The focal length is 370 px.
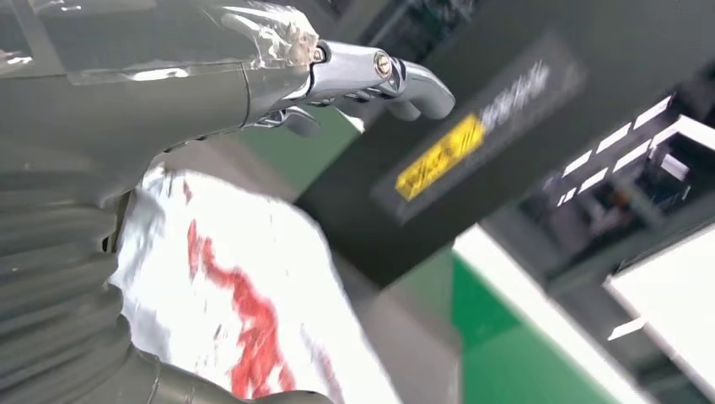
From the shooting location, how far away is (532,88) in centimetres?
28.5

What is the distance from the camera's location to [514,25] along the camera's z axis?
0.881 feet

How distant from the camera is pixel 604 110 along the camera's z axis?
0.280 m

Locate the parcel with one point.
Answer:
(228, 295)

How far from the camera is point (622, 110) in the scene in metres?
0.277

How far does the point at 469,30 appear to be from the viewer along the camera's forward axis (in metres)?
0.278

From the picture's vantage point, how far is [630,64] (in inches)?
10.29

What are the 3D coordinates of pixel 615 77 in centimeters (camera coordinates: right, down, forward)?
(19.2, -9.4, 26.8)

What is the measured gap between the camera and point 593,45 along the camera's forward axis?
0.262 metres

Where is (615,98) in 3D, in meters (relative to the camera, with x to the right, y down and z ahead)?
(0.197, -0.080, 0.275)

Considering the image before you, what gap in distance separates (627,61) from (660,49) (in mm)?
20

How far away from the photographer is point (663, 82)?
0.262m
